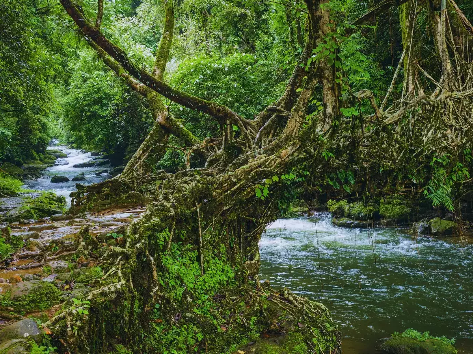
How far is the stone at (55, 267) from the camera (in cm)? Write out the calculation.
Opposite edges: (46, 265), (67, 263)
Actual size ≈ 21.6 cm
Apparent size = sqrt((67 - 46)^2 + (265 - 263)^2) = 21 px
Focal length ≈ 330 px
Depth = focal length * actual size / apparent size = 330 * 21.6 / 21 = 339.4 cm
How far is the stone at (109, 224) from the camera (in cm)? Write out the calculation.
Opposite edges: (99, 225), (123, 223)
Actual size ≈ 36.2 cm
Apparent size = sqrt((123 - 99)^2 + (225 - 223)^2) = 24 px
Depth = focal length * actual size / apparent size = 330 * 36.2 / 24 = 497.8 cm
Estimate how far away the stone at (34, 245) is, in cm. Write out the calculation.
Opposite edges: (25, 245), (44, 245)
Actual size ≈ 22.2 cm
Apparent size = 44 - 25 = 19 px
Depth = focal length * actual size / apparent size = 330 * 22.2 / 19 = 385.6 cm
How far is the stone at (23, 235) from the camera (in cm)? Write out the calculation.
Opposite edges: (11, 235), (38, 234)
Actual size ≈ 36.9 cm
Apparent size = sqrt((38 - 11)^2 + (235 - 234)^2) = 27 px
Depth = focal length * actual size / apparent size = 330 * 36.9 / 27 = 451.0 cm
